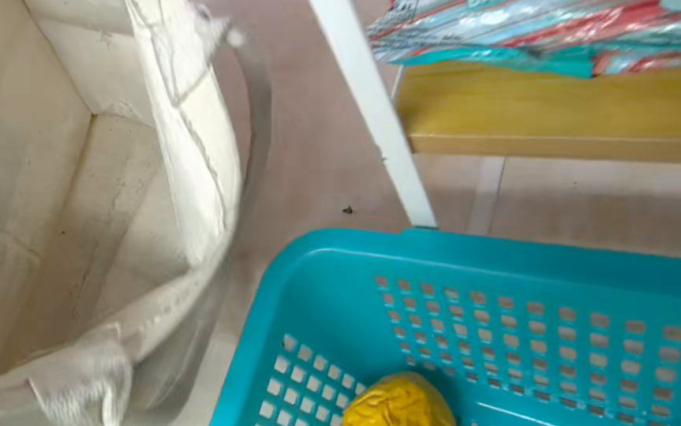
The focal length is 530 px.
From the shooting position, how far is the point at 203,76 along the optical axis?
20.8 centimetres

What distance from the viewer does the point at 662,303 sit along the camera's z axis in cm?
21.0

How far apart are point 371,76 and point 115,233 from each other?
306mm

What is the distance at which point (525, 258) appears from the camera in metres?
0.23

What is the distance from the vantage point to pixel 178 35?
8.44 inches

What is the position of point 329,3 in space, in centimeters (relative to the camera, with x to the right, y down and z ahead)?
(-0.5, -5.5, 15.1)

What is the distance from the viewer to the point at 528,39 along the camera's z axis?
176 mm

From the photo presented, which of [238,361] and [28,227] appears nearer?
[238,361]

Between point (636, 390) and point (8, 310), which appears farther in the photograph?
point (8, 310)

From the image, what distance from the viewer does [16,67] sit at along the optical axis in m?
0.34

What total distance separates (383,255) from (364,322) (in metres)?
0.06

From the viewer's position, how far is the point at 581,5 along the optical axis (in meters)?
0.17

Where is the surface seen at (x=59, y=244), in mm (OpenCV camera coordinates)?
(-232, 24, 398)

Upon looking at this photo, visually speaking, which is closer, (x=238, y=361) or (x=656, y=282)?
(x=656, y=282)

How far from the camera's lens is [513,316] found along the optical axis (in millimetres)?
246

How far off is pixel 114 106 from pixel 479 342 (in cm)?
31.6

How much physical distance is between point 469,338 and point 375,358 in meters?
0.06

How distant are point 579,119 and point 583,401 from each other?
0.471 feet

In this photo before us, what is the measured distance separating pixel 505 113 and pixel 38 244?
35.3 cm

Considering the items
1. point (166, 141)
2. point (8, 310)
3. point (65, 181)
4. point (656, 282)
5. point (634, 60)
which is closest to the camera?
point (634, 60)

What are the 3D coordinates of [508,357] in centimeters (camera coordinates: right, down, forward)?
(7.3, 6.2, 27.1)

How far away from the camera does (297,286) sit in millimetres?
265

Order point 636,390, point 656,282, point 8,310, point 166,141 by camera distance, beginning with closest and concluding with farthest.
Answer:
point 656,282
point 166,141
point 636,390
point 8,310
